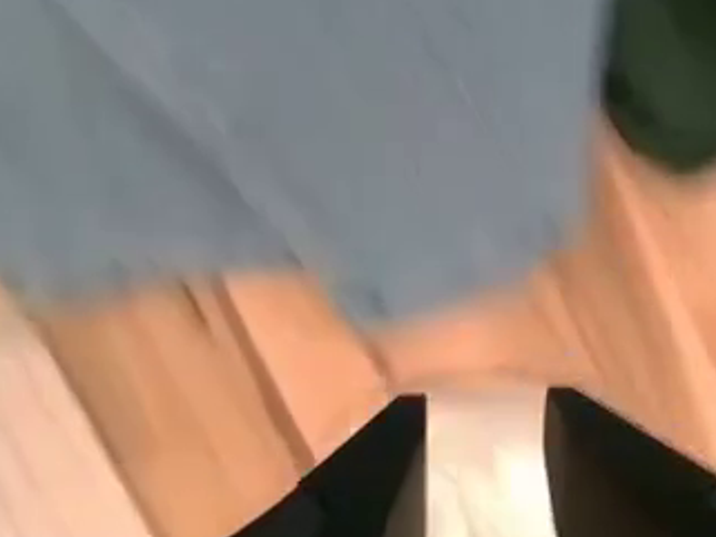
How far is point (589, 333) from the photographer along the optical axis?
294mm

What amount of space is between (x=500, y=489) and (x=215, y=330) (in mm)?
149

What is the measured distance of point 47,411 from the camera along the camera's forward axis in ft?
1.115

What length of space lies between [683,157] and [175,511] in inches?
11.18

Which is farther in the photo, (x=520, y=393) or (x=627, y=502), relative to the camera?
(x=520, y=393)

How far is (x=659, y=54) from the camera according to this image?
26.4 centimetres

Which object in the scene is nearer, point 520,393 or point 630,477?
point 630,477

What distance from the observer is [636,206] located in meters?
0.283

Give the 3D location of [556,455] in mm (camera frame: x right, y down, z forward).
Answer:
(27, 25, 95)

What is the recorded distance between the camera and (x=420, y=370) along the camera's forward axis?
1.038 feet

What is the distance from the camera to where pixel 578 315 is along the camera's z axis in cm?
29.4

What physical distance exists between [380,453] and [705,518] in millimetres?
35

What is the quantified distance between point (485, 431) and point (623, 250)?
98 millimetres

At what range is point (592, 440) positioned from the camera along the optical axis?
8.3 centimetres

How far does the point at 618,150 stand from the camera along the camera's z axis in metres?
0.283

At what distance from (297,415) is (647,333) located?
16.0 centimetres

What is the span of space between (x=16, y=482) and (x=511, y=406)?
0.208 m

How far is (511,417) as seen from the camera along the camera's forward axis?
0.307 meters

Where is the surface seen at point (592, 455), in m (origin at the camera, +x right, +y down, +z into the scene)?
(0.027, 0.022, 0.081)

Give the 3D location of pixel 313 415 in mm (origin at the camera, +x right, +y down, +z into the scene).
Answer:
(-20, 68, 333)

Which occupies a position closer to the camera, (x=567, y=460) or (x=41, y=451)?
(x=567, y=460)
